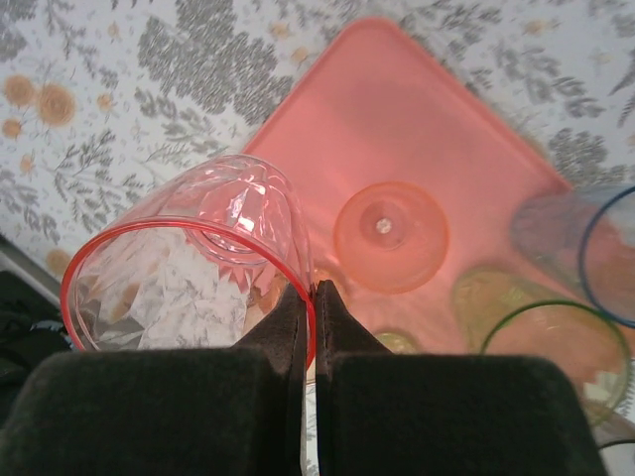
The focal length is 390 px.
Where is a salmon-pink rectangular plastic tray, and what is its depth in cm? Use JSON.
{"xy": [375, 114], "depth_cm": 34.7}
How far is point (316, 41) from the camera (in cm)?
34.8
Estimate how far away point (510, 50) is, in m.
0.330
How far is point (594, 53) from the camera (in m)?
0.323
